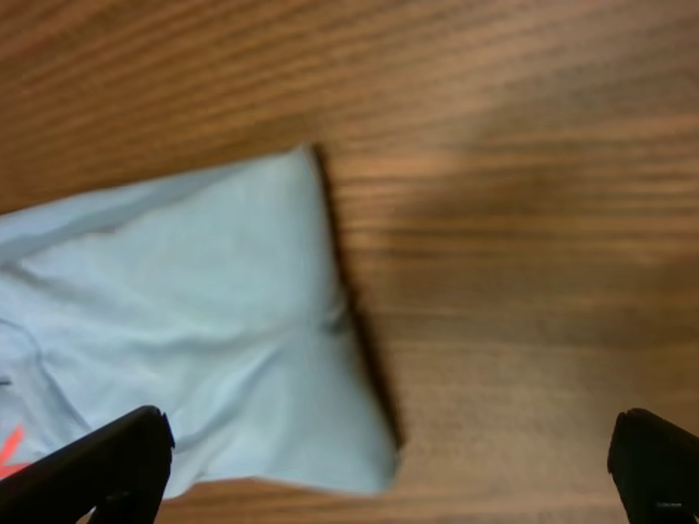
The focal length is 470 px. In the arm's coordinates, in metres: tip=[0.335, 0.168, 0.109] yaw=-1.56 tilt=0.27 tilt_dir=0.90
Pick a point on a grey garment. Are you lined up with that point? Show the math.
Grey garment: pixel (156, 299)
Going straight down, the gripper lands at: (447, 273)
Gap right in the image: about -0.143 m
Gap up in the image: about -0.021 m
Image right, in the arm's axes = (cos(yaw), sin(yaw)) = (cos(-1.56), sin(-1.56)) = (0.011, -1.000)
Image up, in the arm's axes = (-sin(yaw), cos(yaw)) = (1.000, 0.011)
Move = gap right * image right + gap up * image up = -0.143 * (0.011, -1.000) + (-0.021) * (1.000, 0.011) = (-0.023, 0.143) m
Target = tip + move = (0.335, 0.168) + (-0.023, 0.143) = (0.312, 0.311) m
Distance to move = sqrt((-0.023)^2 + 0.143^2) = 0.145 m
Lined up (within 0.02 m)? 0.145 >= 0.02, so no
